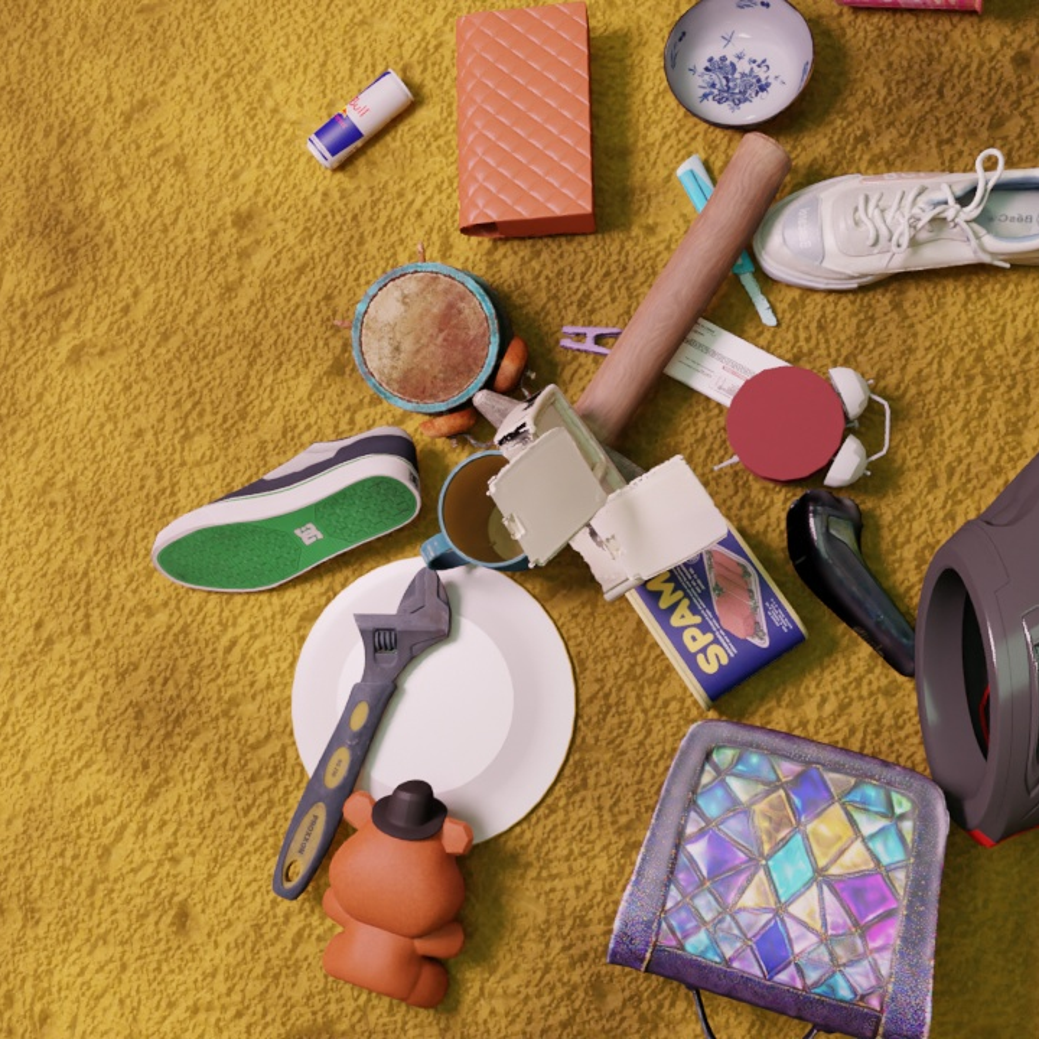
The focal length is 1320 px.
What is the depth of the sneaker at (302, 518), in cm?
105.4
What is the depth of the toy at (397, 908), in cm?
97.2
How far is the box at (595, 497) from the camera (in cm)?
86.8
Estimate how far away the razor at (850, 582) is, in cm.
95.8
